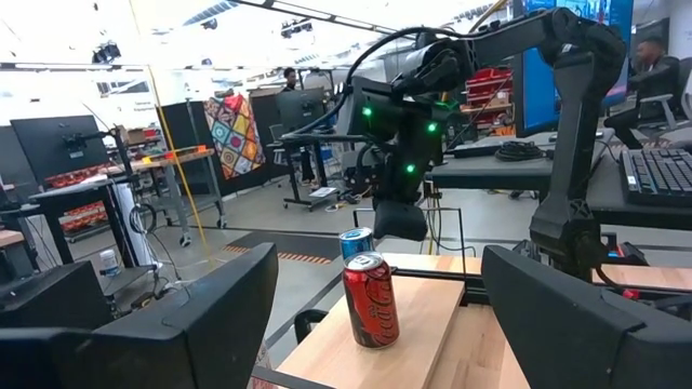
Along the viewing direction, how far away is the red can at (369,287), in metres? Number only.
0.45
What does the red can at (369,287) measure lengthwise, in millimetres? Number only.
131
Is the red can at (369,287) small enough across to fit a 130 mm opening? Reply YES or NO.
YES
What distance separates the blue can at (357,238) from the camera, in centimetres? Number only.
54
